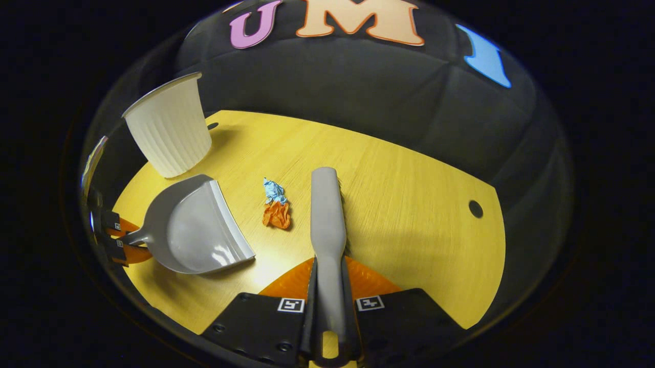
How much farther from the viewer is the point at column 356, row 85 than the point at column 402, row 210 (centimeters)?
8.2 cm farther.
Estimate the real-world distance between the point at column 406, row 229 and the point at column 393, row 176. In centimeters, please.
Best guess: 13.1 cm.
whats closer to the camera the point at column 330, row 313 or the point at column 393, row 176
It looks like the point at column 330, row 313 is nearer.
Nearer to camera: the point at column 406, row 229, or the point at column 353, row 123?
That's the point at column 406, row 229.
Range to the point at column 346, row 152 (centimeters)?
Approximately 35.6 cm.
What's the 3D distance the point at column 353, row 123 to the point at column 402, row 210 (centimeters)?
About 32.1 cm, straight-line.
